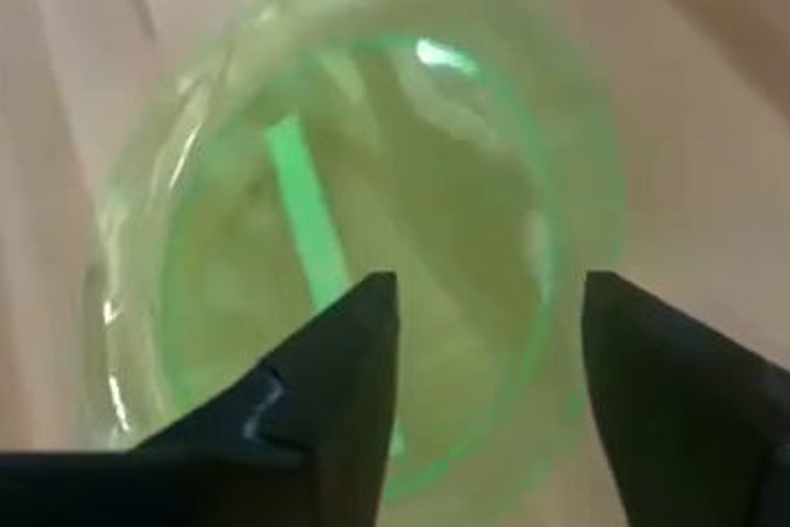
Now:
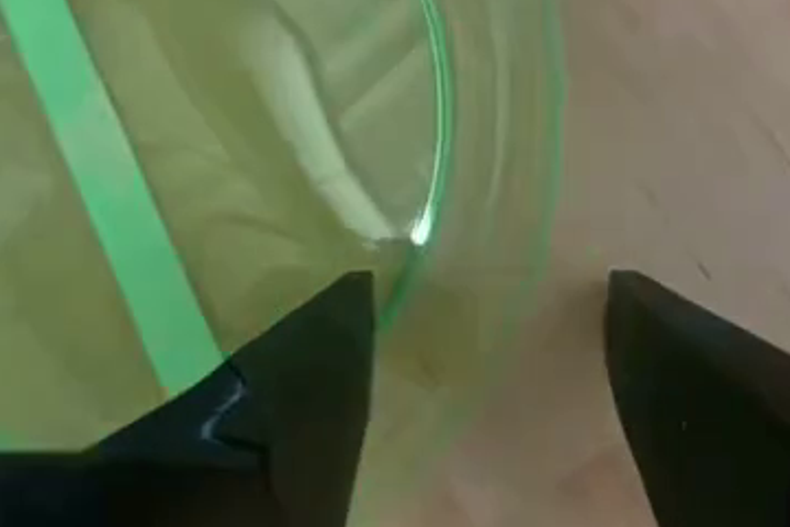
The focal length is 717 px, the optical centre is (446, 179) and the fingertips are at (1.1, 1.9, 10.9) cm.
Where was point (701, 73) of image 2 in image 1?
[735, 199]
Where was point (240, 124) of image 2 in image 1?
[419, 244]
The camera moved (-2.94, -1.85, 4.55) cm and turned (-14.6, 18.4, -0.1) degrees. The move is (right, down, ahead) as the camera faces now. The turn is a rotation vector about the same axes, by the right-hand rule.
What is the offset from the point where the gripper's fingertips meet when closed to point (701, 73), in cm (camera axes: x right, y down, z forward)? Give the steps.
In image 1: (735, 199)
Lens distortion: small
Corrected for the turn = (735, 199) rotated by (14.6, -18.4, 0.1) degrees = (493, 17)
Disparity in x = 493 - 701 = -208 px
Pixels from centre = 493 - 446 = 47 px
Depth = (focal length · move right - pixels from centre · move ahead) / disparity = (717 · (-2.94) - 47 · 4.55) / (-208) = (-2107.98 - 213.85) / (-208) = -2321.83 / (-208) = 11.2 cm
Right of the camera = (x - centre x) · depth / focal length = (701 - 446) · 11.2 / 717 = 4.0 cm
Down from the camera = (y - centre y) · depth / focal length = (73 - 179) · 11.2 / 717 = -1.7 cm
From the fingertips = (right, down, depth) - fingertips = (4.0, -1.7, 11.2) - (1.1, 1.9, 10.9) = (2.9, -3.6, 0.3) cm
Would the fingertips close on that exact spot? no
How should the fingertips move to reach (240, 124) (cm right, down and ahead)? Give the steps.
In image 1: (419, 244)
Lens distortion: small
Corrected for the turn = (419, 244) rotated by (14.6, -18.4, 0.1) degrees = (174, 56)
Disparity in y = 56 - 124 = -68 px
Pixels from centre = 56 - 179 = -123 px
Depth = (focal length · move down - pixels from centre · move ahead) / disparity = (717 · (-1.85) - (-123) · 4.55) / (-68) = (-1326.45 - (-559.65)) / (-68) = -766.8 / (-68) = 11.3 cm
Right of the camera = (x - centre x) · depth / focal length = (240 - 446) · 11.3 / 717 = -3.2 cm
Down from the camera = (y - centre y) · depth / focal length = (124 - 179) · 11.3 / 717 = -0.9 cm
From the fingertips = (right, down, depth) - fingertips = (-3.2, -0.9, 11.3) - (1.1, 1.9, 10.9) = (-4.3, -2.8, 0.4) cm
Would the fingertips close on that exact spot? no
